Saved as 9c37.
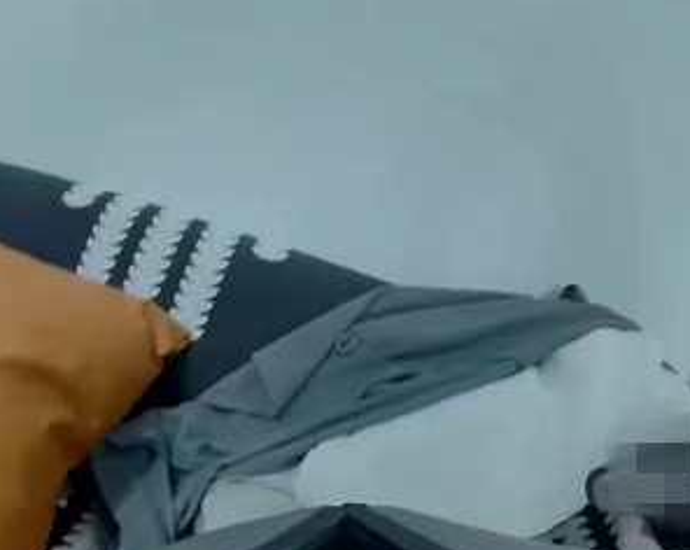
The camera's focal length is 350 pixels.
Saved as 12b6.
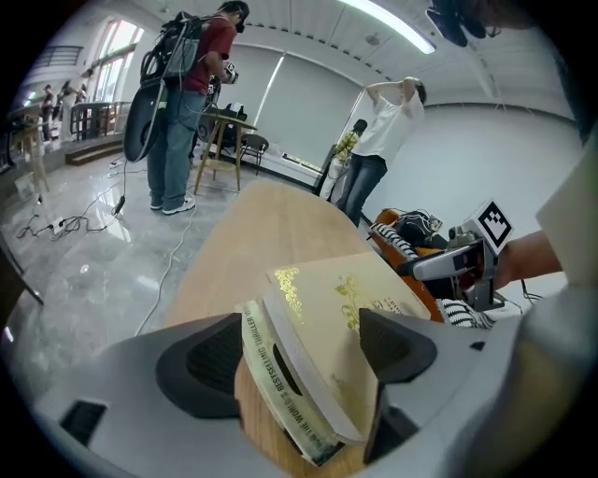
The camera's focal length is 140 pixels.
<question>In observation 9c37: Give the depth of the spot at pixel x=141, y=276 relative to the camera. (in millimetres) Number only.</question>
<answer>383</answer>
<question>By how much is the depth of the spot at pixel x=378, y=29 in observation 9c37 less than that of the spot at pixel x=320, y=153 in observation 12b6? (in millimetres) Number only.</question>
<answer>2297</answer>
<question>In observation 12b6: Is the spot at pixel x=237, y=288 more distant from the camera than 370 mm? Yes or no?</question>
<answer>No</answer>
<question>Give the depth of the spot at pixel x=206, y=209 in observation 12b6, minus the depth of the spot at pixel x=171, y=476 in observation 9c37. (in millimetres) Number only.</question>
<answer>737</answer>
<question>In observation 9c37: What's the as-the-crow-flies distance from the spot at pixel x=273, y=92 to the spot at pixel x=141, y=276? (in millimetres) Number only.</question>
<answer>299</answer>
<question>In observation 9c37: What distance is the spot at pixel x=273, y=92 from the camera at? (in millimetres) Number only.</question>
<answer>460</answer>
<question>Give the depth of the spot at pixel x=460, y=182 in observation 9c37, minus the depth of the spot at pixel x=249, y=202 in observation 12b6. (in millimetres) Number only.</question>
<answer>93</answer>
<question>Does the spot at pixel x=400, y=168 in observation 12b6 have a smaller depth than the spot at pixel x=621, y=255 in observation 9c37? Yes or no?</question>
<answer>No</answer>
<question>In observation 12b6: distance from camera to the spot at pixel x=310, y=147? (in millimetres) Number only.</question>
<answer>2691</answer>
